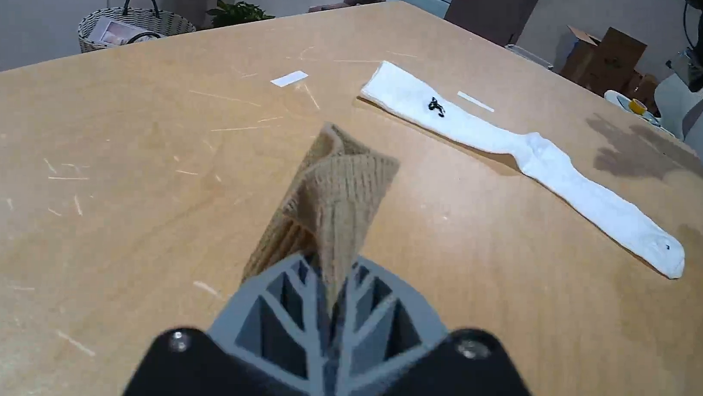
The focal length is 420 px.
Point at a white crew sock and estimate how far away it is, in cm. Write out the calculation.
Location: (562, 174)
Endpoints: (376, 71), (684, 253)
Size in pixels = √((684 − 376)² + (253 − 71)²) = 358 px
Real size ≈ 29.6 cm
Depth = focal length × real size ÷ size in pixels = 420 × 29.6 ÷ 358 = 34.7 cm
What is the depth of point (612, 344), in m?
0.209
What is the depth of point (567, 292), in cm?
23.6
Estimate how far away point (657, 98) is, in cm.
234.5
